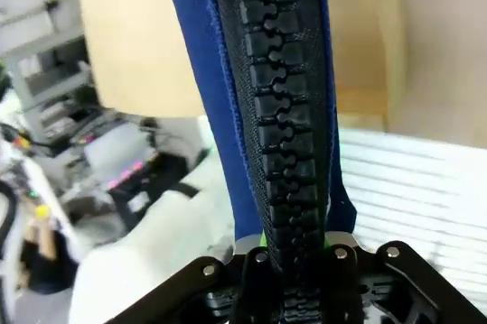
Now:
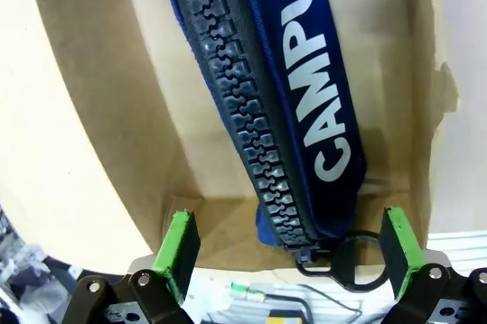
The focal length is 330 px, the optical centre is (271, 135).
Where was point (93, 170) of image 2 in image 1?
[175, 26]
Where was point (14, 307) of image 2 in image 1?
[67, 229]
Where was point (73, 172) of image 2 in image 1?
[161, 30]
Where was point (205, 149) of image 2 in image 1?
hidden
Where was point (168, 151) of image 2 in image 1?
hidden
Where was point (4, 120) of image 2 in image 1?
out of view
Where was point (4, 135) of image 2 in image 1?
[115, 9]
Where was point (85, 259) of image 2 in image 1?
[150, 111]
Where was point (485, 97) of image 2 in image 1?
[467, 15]
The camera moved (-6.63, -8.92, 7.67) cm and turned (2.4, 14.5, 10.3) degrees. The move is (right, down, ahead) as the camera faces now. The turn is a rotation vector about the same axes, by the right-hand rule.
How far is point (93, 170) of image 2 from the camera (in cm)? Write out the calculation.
In image 1: (175, 26)
Lens distortion: too large to triangulate
Depth ≈ 18.5 cm
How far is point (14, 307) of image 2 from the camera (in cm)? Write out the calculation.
In image 1: (67, 229)
Lens distortion: too large to triangulate
Depth ≈ 141.6 cm
